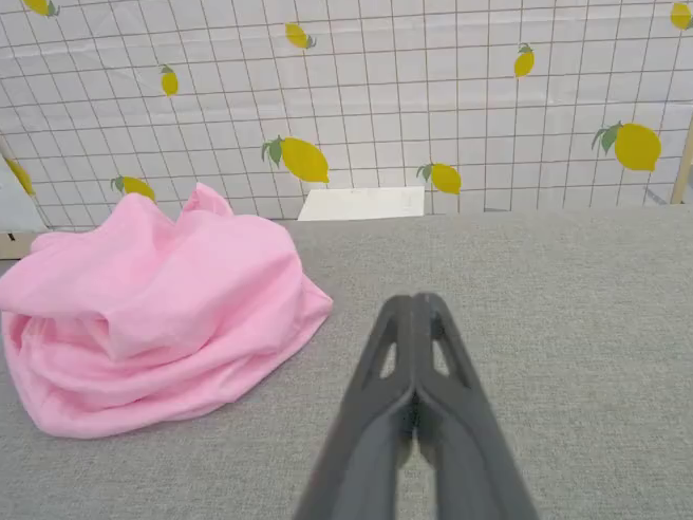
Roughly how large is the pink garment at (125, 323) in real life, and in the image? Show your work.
Real size ≈ 18.2 cm
Edges: (12, 377), (293, 245)
Size in pixels = sqrt((293 - 12)^2 + (377 - 245)^2) = 310 px
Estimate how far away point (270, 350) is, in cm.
29.4
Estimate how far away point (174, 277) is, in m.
0.275
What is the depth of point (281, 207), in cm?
101.5
